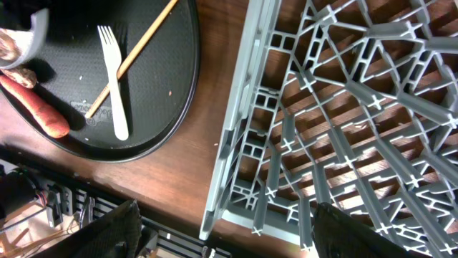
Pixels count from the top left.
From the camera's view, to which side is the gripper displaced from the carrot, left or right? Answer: right
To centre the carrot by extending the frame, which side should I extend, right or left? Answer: left
